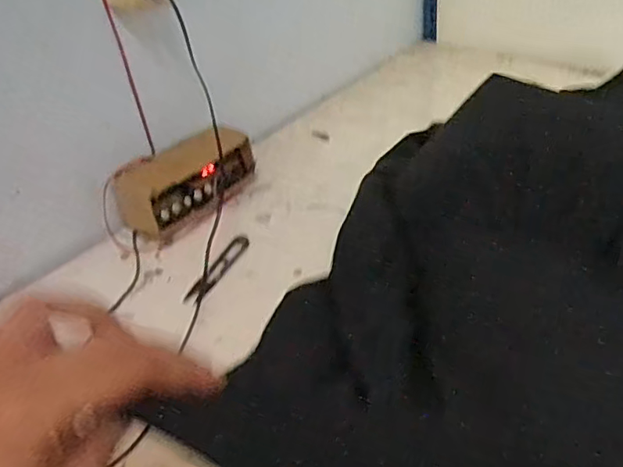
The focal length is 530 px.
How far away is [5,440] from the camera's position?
22.2cm

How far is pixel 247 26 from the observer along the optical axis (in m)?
0.806

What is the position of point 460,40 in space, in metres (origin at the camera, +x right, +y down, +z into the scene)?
(0.335, -0.437, 1.153)

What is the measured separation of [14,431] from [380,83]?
2.948ft

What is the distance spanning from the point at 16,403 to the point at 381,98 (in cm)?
82.9

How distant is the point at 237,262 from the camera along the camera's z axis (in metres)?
0.678

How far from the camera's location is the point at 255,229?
0.716 m

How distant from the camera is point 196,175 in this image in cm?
75.3

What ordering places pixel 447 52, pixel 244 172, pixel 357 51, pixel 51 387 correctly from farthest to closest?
pixel 447 52 → pixel 357 51 → pixel 244 172 → pixel 51 387

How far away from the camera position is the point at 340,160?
0.816 metres

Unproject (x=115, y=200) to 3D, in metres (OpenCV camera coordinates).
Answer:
(-0.241, -0.043, 0.725)

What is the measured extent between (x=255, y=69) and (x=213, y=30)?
0.317 feet

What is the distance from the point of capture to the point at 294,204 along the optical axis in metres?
0.750

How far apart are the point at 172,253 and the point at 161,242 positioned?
0.028m

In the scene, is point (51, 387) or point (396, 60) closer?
point (51, 387)

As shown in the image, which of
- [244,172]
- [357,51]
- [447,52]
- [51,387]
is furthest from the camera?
[447,52]

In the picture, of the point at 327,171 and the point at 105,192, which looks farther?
the point at 327,171

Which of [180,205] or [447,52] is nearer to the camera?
[180,205]

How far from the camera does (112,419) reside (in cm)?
24.1

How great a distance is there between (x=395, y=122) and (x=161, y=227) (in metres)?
0.412

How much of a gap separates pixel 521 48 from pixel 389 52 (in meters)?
0.302

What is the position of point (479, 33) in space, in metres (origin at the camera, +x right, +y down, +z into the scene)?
(0.375, -0.452, 1.136)

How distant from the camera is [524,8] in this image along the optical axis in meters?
1.079
